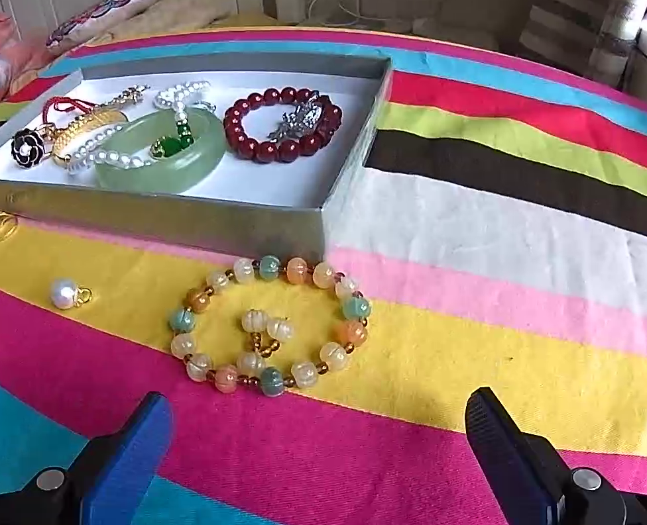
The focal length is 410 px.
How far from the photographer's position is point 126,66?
0.988ft

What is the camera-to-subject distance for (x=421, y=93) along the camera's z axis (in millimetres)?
282

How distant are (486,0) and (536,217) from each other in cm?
99.4

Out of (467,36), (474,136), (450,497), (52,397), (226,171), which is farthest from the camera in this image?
(467,36)

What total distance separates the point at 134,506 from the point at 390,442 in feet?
0.257

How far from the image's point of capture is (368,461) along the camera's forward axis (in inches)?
4.49

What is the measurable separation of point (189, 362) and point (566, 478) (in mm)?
118

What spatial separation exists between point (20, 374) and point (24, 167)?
19.0 cm

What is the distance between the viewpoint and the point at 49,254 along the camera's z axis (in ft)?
0.598

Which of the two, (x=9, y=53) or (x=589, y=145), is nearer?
(x=589, y=145)

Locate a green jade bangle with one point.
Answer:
(159, 156)

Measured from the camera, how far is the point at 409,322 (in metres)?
0.148

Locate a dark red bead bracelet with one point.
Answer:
[285,130]

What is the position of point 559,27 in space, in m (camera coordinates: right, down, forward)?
(0.440, -0.450, 0.578)

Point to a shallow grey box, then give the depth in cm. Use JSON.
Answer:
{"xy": [159, 212], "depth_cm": 16.3}

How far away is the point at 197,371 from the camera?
13.1 centimetres

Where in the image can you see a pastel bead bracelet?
(272,325)

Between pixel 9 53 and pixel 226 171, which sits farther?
pixel 9 53

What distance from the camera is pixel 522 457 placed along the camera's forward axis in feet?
0.244

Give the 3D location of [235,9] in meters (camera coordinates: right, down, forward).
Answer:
(-0.262, -0.766, 1.039)

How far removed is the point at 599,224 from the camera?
184mm
